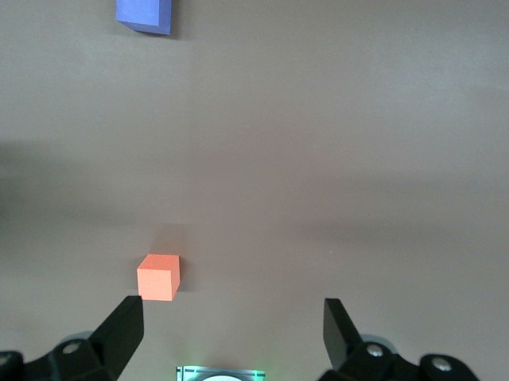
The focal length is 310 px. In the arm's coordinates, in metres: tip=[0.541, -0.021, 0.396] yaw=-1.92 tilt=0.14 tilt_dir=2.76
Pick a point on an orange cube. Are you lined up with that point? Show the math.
Orange cube: at (157, 271)
Spot straight below the gripper: (249, 168)
Gap right in the image ≈ -0.164 m
Gap up in the image ≈ -0.177 m
Image right, in the arm's axes = (cos(yaw), sin(yaw)) = (cos(-1.92), sin(-1.92)) = (-0.342, -0.940)
Image up, in the arm's axes = (-sin(yaw), cos(yaw)) = (0.940, -0.342)
Move = gap right · image right + gap up · image up = -0.164 · (-0.342, -0.940) + (-0.177) · (0.940, -0.342) = (-0.110, 0.215) m
New position = tip + move = (0.541, -0.021) + (-0.110, 0.215) = (0.431, 0.194) m
Length of the move = √((-0.110)² + 0.215²) = 0.242 m
Lined up (within 0.02 m)? 0.242 ≥ 0.02, so no
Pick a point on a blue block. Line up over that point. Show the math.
Blue block: at (149, 16)
Spot straight below the gripper: (249, 168)
Gap right in the image ≈ -0.137 m
Gap up in the image ≈ 0.229 m
Image right, in the arm's axes = (cos(yaw), sin(yaw)) = (cos(-1.92), sin(-1.92)) = (-0.342, -0.940)
Image up, in the arm's axes = (-sin(yaw), cos(yaw)) = (0.940, -0.342)
Move = gap right · image right + gap up · image up = -0.137 · (-0.342, -0.940) + 0.229 · (0.940, -0.342) = (0.262, 0.050) m
New position = tip + move = (0.541, -0.021) + (0.262, 0.050) = (0.803, 0.029) m
Length of the move = √(0.262² + 0.050²) = 0.267 m
Lined up before moving (within 0.02 m)? 0.267 ≥ 0.02, so no
